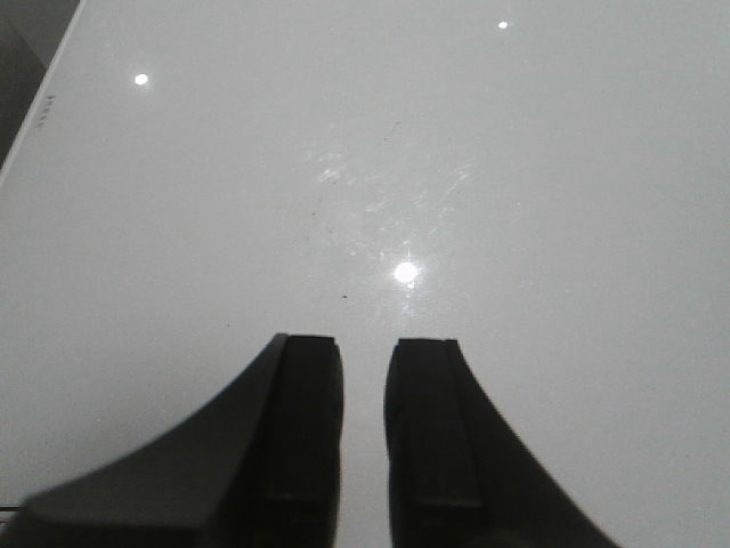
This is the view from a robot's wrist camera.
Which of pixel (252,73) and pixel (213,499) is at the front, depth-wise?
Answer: pixel (213,499)
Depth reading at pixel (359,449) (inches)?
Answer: 11.4
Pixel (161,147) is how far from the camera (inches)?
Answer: 17.4
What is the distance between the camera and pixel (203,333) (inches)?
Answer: 13.5
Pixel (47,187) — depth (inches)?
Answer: 17.2
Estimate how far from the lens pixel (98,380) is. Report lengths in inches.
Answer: 13.2
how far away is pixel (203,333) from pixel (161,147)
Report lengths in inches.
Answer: 7.0
